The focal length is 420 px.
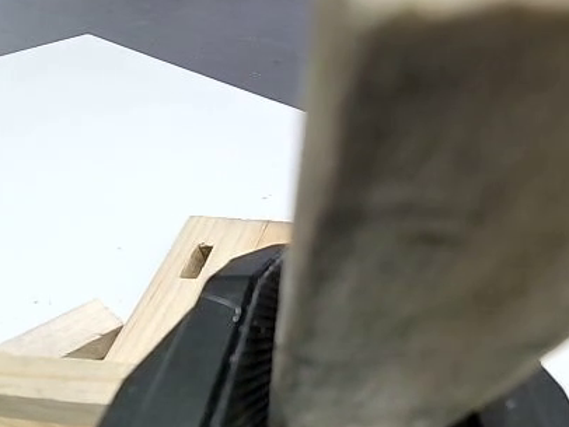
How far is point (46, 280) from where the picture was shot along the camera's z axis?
1.059 feet

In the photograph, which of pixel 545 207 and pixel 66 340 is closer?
pixel 545 207

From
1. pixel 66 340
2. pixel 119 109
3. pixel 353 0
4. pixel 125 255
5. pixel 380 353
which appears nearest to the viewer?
pixel 353 0

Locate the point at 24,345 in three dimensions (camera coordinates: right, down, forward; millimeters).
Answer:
(-144, 74, 260)

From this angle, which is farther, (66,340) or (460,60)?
(66,340)

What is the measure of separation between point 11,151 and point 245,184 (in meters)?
0.240

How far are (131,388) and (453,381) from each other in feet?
0.143

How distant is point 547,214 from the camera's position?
3.4 centimetres

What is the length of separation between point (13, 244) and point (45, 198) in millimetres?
57

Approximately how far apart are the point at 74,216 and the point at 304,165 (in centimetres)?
38.0

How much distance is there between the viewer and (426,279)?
42 mm

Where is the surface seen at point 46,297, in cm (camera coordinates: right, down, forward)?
(-15.7, 5.7, 31.1)

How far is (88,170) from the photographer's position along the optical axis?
0.431 metres

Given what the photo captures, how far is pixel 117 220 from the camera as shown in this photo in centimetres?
37.0

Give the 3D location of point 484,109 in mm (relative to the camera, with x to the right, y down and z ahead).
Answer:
(16, -8, 32)

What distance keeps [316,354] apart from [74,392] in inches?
3.67

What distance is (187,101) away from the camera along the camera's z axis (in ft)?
1.762

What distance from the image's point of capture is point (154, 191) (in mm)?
401

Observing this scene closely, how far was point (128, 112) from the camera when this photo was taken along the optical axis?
52.1 cm

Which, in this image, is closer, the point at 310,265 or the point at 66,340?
the point at 310,265

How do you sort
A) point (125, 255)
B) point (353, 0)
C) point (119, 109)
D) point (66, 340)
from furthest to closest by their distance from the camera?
point (119, 109)
point (125, 255)
point (66, 340)
point (353, 0)

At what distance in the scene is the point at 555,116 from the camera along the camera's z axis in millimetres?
31
